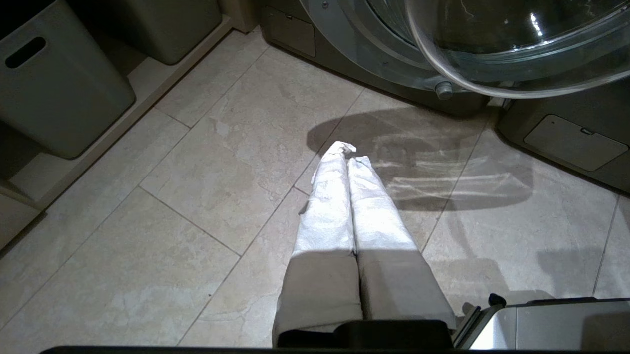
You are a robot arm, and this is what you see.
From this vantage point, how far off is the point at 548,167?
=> approx. 77.5 centimetres
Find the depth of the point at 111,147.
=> approx. 86.8 centimetres
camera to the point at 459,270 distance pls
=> approx. 68.5 centimetres
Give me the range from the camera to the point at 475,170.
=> approx. 78.5 centimetres
